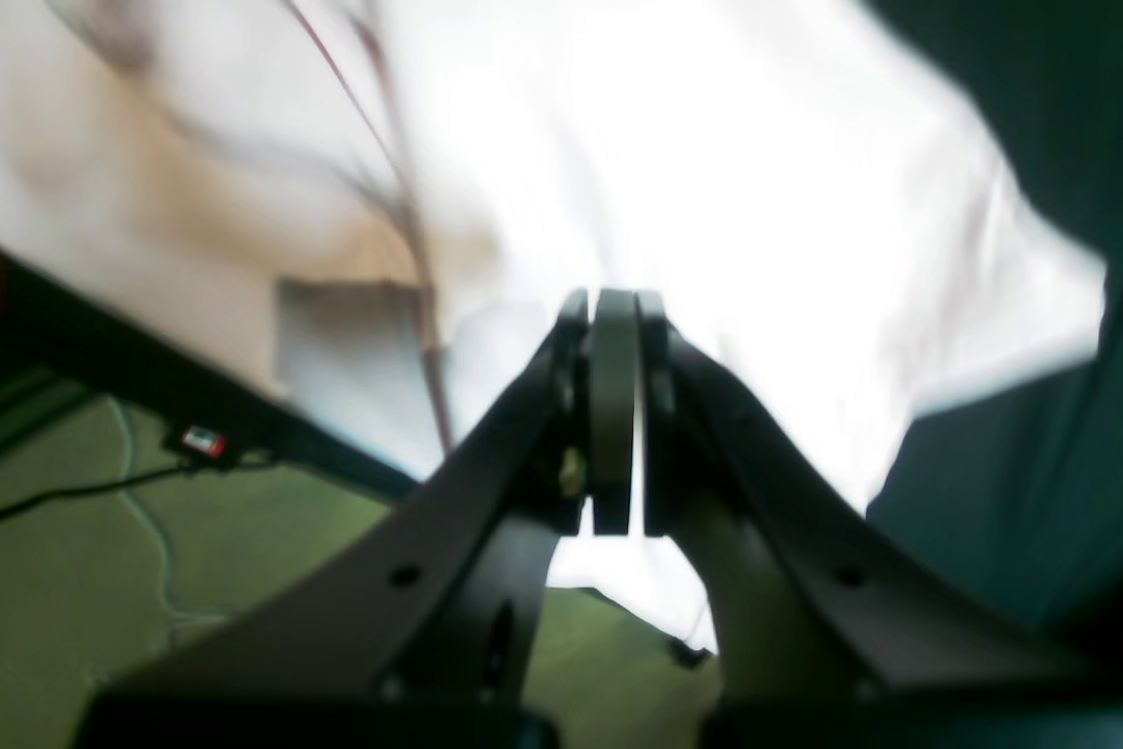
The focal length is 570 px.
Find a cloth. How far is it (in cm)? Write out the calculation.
Location: (713, 152)
Edges: (19, 255), (1094, 255)
Span in pixels = 1094 − 19 = 1075 px
True span ≈ 38.7 cm
Distance from the camera = focal length × true span / span in pixels = 570 × 38.7 / 1075 = 20.5 cm
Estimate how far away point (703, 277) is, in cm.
21.1
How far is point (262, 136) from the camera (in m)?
0.166
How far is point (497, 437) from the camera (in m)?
0.080
